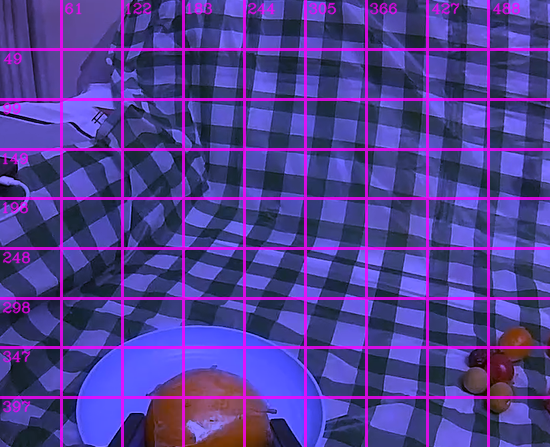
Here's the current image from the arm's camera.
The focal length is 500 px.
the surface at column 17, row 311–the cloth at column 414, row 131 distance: 538mm.
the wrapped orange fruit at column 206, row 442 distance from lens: 116mm.
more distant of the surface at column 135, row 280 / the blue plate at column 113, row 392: The surface at column 135, row 280.
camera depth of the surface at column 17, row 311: 402mm.
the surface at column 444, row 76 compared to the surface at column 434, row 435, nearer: The surface at column 434, row 435.
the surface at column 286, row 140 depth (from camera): 704mm.
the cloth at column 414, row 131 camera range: 665mm.
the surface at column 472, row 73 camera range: 638mm.
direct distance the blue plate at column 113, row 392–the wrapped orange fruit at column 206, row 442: 303mm.
